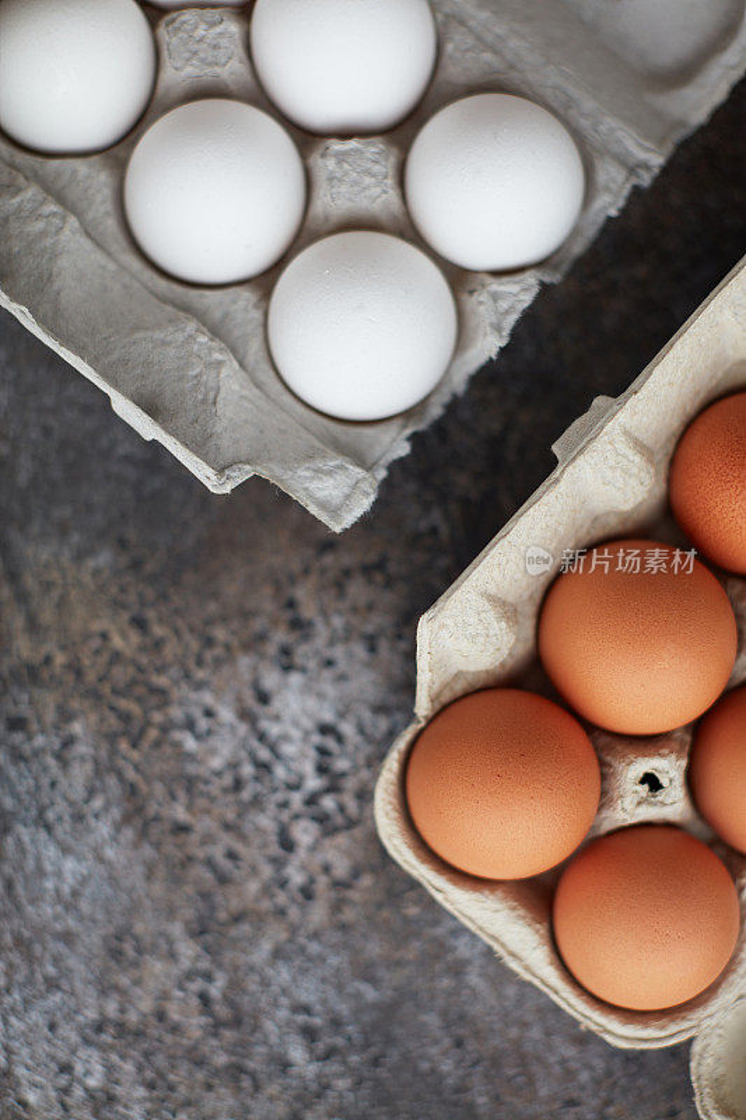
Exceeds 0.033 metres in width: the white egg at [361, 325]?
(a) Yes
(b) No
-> (a)
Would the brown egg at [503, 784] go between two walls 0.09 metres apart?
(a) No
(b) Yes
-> (b)
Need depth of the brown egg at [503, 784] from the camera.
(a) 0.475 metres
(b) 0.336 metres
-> (b)
